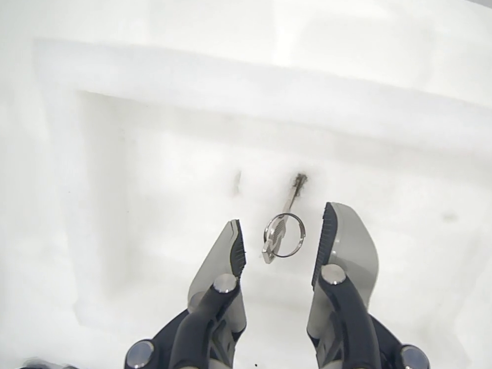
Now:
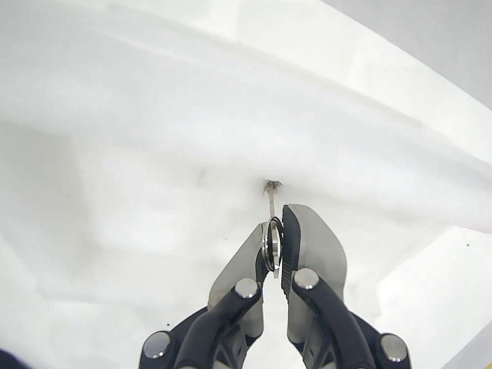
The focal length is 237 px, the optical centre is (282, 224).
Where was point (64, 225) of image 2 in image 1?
[159, 260]
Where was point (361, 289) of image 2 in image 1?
[486, 331]
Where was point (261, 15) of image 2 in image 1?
[343, 15]
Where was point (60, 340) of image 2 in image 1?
out of view
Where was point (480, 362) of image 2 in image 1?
out of view
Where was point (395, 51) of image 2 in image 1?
out of view
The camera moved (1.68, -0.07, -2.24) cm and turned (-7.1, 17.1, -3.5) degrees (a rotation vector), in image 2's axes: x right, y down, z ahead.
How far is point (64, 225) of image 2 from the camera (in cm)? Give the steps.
Match in image 1: (159, 260)
Lens distortion: too large to triangulate
Depth by eye ≈ 17.3 cm
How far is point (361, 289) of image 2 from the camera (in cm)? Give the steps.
Match in image 1: (486, 331)
Lens distortion: too large to triangulate
Depth by eye ≈ 26.2 cm
